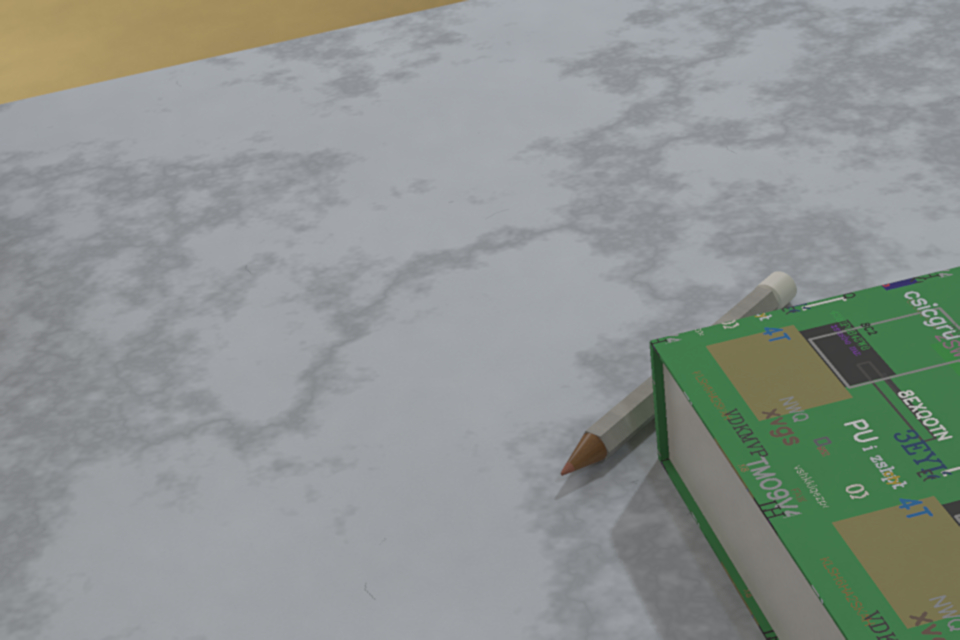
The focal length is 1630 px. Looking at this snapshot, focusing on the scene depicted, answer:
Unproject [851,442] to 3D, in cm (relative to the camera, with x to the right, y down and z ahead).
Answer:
(7.2, 2.4, 31.5)

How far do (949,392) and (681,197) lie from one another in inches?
6.44

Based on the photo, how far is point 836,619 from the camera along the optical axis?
0.899 feet

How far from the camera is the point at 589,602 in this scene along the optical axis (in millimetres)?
333

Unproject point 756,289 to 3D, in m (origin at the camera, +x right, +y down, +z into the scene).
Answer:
(0.070, -0.008, 0.413)

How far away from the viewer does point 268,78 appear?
590 mm

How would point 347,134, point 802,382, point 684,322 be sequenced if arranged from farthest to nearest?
point 347,134 → point 684,322 → point 802,382

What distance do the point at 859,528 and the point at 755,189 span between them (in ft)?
0.648

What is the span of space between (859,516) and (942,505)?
15 millimetres

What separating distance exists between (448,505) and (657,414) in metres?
0.051

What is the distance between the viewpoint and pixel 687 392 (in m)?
0.335

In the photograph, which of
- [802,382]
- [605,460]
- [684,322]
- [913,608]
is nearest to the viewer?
[913,608]

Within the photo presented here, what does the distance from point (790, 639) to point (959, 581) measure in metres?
0.042

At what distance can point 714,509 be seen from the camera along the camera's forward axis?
0.341m

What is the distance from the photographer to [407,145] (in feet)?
1.733

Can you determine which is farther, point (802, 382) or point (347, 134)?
point (347, 134)

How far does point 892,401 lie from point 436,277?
16.3 centimetres

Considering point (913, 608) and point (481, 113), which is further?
point (481, 113)

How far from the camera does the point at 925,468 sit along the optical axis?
305 millimetres

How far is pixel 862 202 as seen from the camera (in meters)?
0.461

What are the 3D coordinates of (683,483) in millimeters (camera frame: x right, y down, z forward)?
(45, 36, 361)

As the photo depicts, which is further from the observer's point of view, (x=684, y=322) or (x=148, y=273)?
(x=148, y=273)

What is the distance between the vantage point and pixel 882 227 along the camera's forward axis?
1.470 feet
